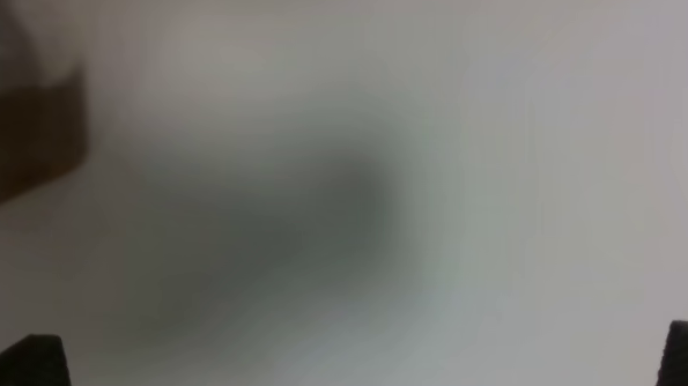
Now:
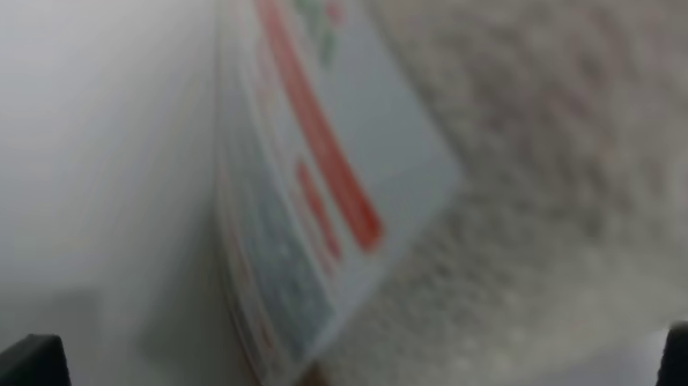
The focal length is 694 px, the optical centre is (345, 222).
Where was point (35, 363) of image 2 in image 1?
on the gripper
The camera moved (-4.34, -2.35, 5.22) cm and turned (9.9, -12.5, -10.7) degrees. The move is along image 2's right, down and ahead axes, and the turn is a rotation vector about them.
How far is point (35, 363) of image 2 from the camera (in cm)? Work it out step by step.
Match in image 1: it moves with the camera, so can't triangulate
Depth by eye: about 10.6 cm
